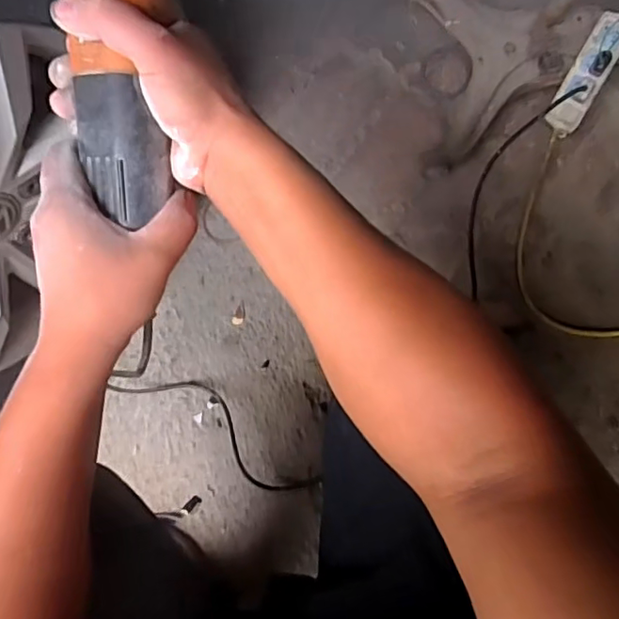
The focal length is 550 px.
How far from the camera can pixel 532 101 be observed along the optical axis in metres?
0.87

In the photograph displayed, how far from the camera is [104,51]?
336mm

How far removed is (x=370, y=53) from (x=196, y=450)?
0.70m

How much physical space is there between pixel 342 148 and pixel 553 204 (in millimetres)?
361

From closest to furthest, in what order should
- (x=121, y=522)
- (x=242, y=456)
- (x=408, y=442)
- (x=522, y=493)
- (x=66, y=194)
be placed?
(x=522, y=493) → (x=408, y=442) → (x=66, y=194) → (x=121, y=522) → (x=242, y=456)

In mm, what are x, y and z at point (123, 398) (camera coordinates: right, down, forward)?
(-291, 139, 907)

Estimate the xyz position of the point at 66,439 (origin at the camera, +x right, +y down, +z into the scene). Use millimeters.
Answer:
(-143, 77, 345)

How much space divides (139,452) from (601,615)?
78.1cm

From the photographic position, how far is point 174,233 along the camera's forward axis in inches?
13.96

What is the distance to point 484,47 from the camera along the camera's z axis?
2.742 feet

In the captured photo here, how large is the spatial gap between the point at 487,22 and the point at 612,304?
1.606ft

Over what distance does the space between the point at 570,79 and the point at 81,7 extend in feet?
2.36

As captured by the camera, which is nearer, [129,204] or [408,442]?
[408,442]

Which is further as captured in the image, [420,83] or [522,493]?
[420,83]

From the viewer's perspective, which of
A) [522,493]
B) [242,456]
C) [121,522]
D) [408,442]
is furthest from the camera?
[242,456]

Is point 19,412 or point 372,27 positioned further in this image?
point 372,27

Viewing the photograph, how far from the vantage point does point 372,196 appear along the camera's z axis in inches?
35.94

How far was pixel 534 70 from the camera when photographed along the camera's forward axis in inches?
32.02

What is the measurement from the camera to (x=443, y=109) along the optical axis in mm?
896

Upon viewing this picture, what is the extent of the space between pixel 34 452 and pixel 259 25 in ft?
2.38

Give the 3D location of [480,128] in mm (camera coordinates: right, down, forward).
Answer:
(267, -284, 835)

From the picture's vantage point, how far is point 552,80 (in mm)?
813

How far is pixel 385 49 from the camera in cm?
89.7
